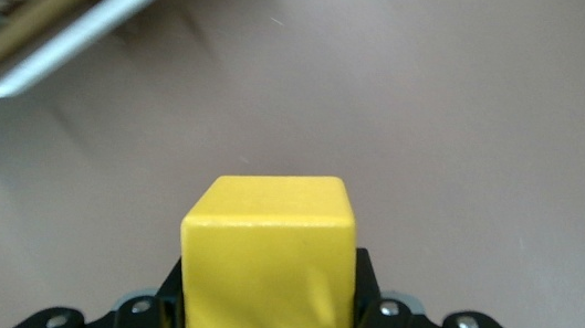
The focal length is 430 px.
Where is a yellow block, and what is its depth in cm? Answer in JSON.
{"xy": [269, 246], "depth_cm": 12.0}
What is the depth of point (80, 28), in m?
0.280
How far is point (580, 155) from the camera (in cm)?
42.7
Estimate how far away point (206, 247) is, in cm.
12.1
